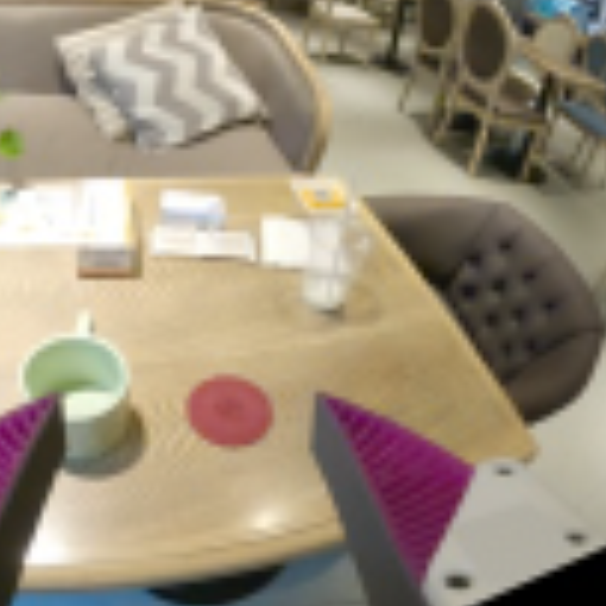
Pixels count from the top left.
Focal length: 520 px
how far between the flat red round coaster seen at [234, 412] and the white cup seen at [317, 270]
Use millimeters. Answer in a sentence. The real-world distance between the flat red round coaster seen at [234, 412] and the white cup seen at [317, 270] is approximately 211 mm.
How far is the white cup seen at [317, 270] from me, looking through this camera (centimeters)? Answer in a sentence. The range from the camera to the white cup seen at [317, 270] is 65.1 cm.
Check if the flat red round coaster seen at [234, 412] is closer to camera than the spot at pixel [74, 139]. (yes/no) yes
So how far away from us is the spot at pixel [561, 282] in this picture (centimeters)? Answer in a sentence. The range from the camera to the spot at pixel [561, 282] is 97.2 cm.
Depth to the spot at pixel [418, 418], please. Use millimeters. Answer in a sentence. The depth of the spot at pixel [418, 418] is 594 mm.
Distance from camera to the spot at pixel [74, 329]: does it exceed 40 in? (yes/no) no
